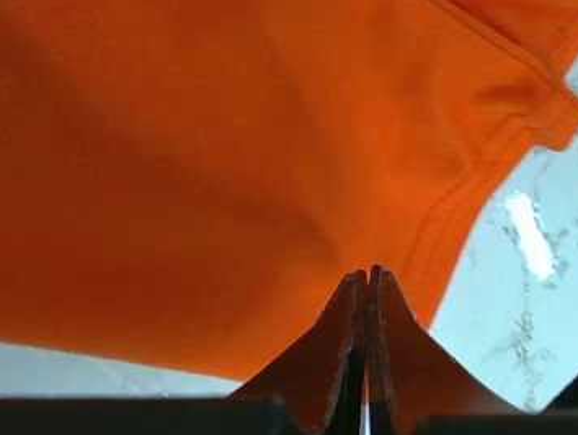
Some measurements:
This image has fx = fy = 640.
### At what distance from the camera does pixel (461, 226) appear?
Estimated at 16.9cm.

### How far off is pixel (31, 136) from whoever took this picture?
It's 12.2cm away.

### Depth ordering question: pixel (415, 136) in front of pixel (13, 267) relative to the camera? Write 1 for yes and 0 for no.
0

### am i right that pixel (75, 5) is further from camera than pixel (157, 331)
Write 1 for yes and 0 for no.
0

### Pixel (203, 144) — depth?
I'd estimate 13.7cm.

